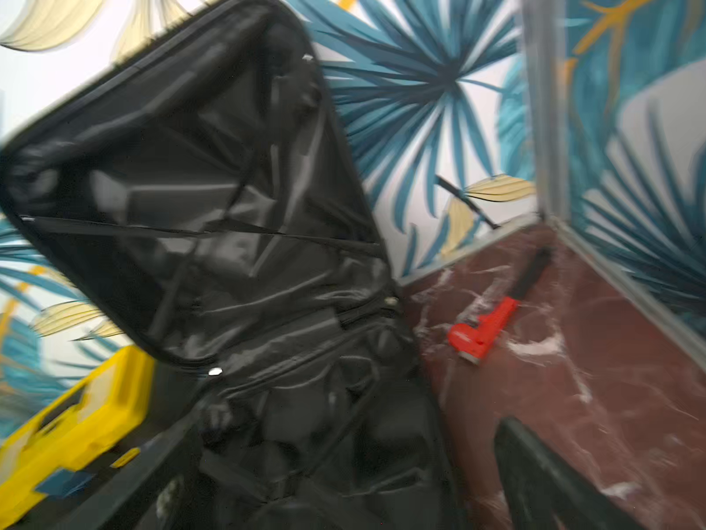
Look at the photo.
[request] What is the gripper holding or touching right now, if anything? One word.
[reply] Nothing
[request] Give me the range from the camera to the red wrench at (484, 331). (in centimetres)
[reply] about 44.9cm
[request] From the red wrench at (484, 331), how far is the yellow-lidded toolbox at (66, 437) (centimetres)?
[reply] about 70.9cm
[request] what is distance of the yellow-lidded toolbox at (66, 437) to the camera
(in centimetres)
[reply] about 49.6cm
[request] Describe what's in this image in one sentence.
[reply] An open, empty black suitcase sits by a leaf-patterned wall, with a red and black wrench on a reddish-brown marbled surface to its right and a yellow and black case at the lower left.
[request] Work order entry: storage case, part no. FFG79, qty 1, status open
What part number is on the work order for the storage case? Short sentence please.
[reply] The part number is FFG79.
